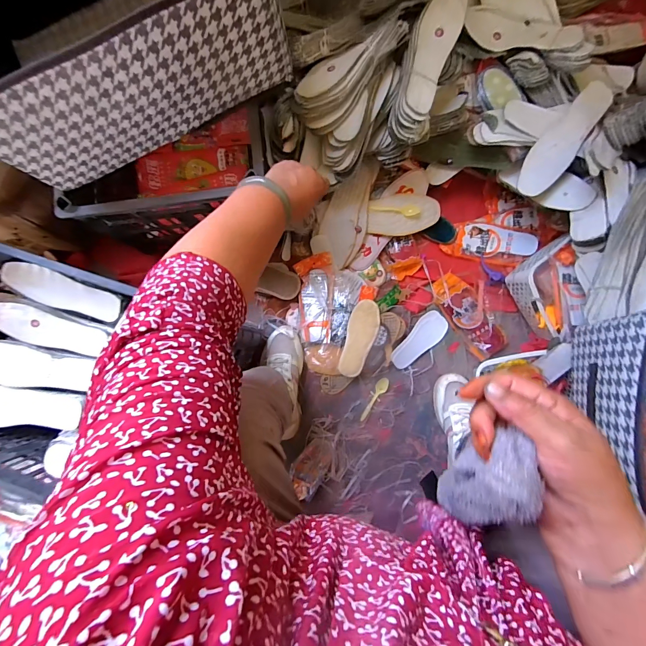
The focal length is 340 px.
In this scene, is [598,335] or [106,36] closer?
[106,36]

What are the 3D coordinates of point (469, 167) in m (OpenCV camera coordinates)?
(0.311, -0.330, 0.719)

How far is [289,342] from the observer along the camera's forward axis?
0.73m

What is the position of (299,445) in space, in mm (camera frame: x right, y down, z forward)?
(-51, 268, 740)

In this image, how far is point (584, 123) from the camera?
612mm

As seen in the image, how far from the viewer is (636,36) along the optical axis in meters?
0.71

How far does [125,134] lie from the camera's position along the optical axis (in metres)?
0.47

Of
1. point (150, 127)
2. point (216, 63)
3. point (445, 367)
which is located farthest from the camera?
point (445, 367)

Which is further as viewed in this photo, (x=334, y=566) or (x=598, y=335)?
(x=598, y=335)

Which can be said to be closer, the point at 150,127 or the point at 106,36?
the point at 106,36

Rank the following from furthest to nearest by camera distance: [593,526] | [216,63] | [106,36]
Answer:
[216,63], [106,36], [593,526]

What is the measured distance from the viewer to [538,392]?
0.819ft

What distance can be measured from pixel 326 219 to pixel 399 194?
17.2cm

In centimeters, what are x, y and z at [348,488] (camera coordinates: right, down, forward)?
(5.6, 35.7, 73.1)

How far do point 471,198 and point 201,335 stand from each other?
0.73 m

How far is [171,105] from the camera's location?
1.510 feet

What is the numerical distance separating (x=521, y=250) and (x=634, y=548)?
26.19 inches

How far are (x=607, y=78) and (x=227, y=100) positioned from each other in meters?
0.74

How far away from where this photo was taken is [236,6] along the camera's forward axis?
1.250 ft

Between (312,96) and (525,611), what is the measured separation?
701mm

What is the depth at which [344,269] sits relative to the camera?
742 millimetres

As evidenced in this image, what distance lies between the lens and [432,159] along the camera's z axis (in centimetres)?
72.1

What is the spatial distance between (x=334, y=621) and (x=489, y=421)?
0.527 ft
